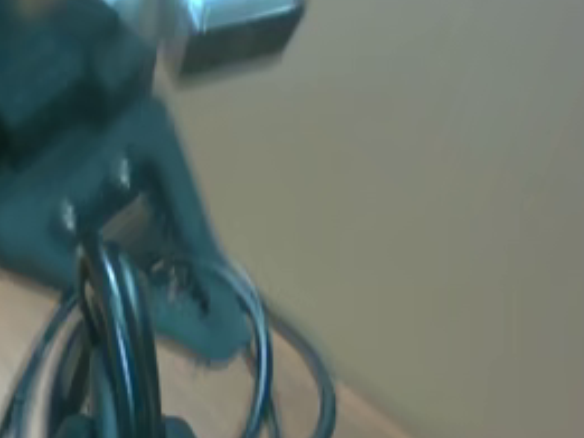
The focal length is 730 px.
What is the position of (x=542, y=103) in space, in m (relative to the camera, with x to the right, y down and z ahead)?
(0.208, -0.100, 0.676)

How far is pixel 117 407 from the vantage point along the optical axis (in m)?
0.086

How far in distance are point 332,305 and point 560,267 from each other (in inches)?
9.39

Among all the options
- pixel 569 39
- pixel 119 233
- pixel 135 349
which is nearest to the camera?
pixel 135 349

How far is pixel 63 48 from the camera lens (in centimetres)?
18.2

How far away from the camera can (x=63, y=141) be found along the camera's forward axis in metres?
0.189

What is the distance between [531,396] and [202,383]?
29.4cm

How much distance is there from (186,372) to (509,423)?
0.975ft

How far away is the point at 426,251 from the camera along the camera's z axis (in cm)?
75.5

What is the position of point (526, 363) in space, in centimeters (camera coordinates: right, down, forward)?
(20.0, 12.6, 70.5)

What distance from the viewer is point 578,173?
2.182 feet

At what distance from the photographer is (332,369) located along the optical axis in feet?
2.723

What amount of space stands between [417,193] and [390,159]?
0.044 metres

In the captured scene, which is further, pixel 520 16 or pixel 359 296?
pixel 359 296

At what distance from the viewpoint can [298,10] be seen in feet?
0.802

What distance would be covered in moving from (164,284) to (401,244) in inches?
23.02

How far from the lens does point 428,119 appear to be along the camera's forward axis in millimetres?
741

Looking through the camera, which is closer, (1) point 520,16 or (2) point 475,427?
(1) point 520,16

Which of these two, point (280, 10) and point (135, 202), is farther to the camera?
point (280, 10)

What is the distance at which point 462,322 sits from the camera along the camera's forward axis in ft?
2.426

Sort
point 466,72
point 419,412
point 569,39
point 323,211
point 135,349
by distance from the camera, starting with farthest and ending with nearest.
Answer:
point 323,211
point 419,412
point 466,72
point 569,39
point 135,349

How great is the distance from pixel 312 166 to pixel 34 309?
34.0 centimetres

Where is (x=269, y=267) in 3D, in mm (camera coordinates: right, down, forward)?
(-30, 56, 874)
